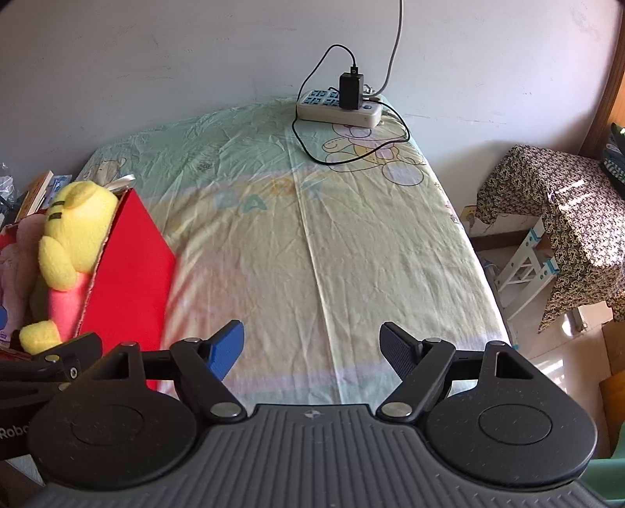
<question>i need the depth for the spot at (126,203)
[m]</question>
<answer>0.243 m</answer>
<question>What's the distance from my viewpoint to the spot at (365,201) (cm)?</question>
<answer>39.8 cm</answer>
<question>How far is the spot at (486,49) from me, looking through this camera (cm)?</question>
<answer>51.1 cm</answer>
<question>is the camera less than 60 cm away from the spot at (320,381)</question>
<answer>yes</answer>
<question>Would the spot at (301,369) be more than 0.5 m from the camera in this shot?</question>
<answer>no</answer>
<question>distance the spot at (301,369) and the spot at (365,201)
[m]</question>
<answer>0.242 m</answer>
